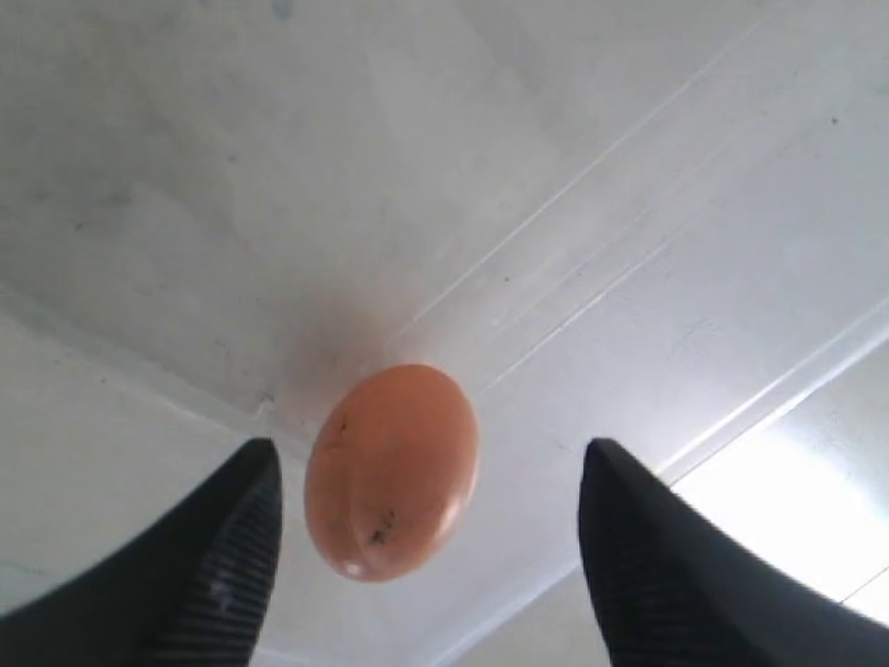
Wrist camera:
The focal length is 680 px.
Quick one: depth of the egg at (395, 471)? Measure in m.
approx. 0.160 metres
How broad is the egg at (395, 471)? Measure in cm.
approx. 4.0 centimetres
